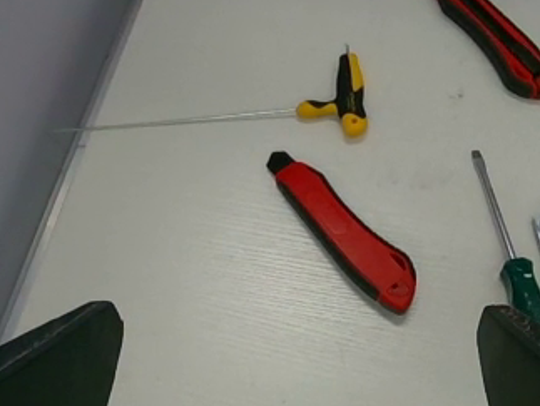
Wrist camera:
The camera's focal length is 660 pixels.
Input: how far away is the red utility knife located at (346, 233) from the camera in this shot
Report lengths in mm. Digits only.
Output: 467
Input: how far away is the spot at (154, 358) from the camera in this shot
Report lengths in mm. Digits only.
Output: 459
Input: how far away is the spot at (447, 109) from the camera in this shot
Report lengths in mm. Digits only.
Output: 527
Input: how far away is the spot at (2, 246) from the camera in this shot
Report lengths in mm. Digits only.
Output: 499
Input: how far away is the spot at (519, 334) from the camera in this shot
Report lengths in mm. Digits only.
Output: 118
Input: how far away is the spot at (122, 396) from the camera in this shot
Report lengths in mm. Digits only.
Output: 450
